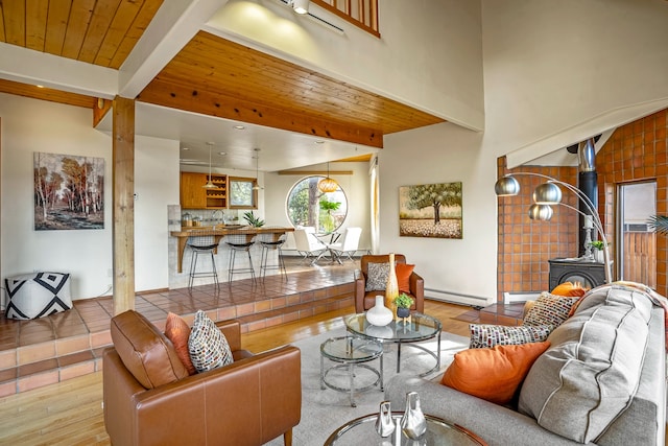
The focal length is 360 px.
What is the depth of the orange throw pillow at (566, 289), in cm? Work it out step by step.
Edges: (552, 289), (586, 291)
Actual size ~ 25.8 cm
Size in the image = sqrt((586 - 552)**2 + (291 - 289)**2) = 34 px
Depth = focal length * actual size / size in the image = 360 * 25.8 / 34 = 273.2 cm
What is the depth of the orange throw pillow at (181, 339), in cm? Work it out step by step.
Edges: (166, 320), (196, 371)
Actual size ~ 31.4 cm
Size in the image = sqrt((196 - 166)**2 + (371 - 320)**2) = 59 px
Depth = focal length * actual size / size in the image = 360 * 31.4 / 59 = 191.6 cm
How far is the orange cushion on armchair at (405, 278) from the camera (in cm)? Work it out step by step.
Edges: (405, 263), (401, 292)
Actual size ~ 36.3 cm
Size in the image = sqrt((405 - 401)**2 + (292 - 263)**2) = 29 px
Depth = focal length * actual size / size in the image = 360 * 36.3 / 29 = 450.6 cm
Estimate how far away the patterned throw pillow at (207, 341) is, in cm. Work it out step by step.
Edges: (196, 311), (216, 368)
Actual size ~ 31.7 cm
Size in the image = sqrt((216 - 196)**2 + (368 - 311)**2) = 60 px
Depth = focal length * actual size / size in the image = 360 * 31.7 / 60 = 190.2 cm
